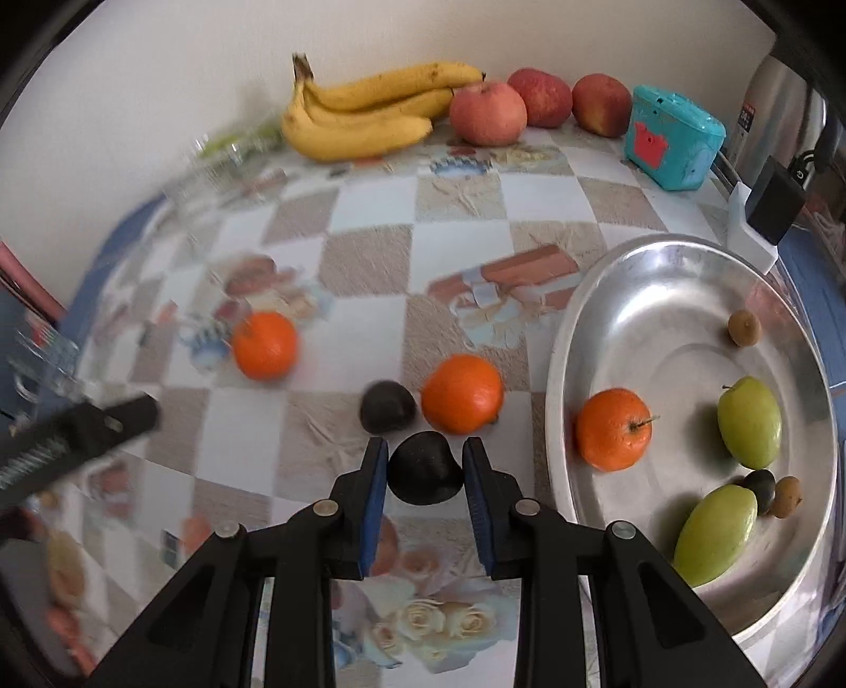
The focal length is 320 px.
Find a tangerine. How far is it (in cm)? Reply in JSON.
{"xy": [462, 397], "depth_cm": 12.7}
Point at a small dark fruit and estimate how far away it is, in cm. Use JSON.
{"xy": [424, 474], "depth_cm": 11.1}
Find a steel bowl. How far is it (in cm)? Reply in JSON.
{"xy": [647, 316], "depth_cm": 15.6}
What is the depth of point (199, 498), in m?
0.15
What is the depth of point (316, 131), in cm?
25.4
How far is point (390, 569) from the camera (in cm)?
12.8
